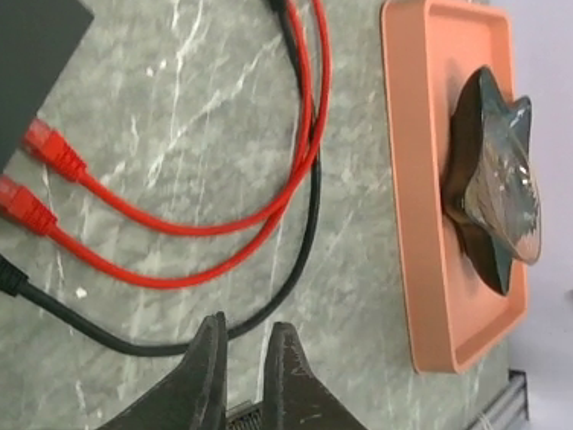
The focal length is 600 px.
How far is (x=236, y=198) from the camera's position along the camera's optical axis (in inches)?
14.54

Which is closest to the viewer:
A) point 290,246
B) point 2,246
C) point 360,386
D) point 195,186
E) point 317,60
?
point 2,246

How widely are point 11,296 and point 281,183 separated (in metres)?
0.202

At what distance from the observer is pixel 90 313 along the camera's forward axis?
0.286 meters

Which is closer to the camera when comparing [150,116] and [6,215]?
[6,215]

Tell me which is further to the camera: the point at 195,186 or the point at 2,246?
the point at 195,186

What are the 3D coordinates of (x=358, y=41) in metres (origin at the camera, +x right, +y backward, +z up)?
(0.058, -0.488, 0.137)

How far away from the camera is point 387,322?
20.23 inches

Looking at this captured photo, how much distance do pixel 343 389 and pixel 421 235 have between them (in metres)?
0.152

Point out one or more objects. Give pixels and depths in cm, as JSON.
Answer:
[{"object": "star-shaped dish", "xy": [497, 176], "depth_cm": 56.9}, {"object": "orange tray", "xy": [419, 168], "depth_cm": 51.2}]

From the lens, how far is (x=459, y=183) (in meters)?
0.527

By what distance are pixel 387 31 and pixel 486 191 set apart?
0.165m

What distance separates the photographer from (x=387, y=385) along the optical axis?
0.511 m

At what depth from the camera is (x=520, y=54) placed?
2.470 feet

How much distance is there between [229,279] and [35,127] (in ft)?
0.499

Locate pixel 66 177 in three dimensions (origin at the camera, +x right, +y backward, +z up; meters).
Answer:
(-0.099, -0.268, 0.016)

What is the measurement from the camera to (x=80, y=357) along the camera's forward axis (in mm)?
279

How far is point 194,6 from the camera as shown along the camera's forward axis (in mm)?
348
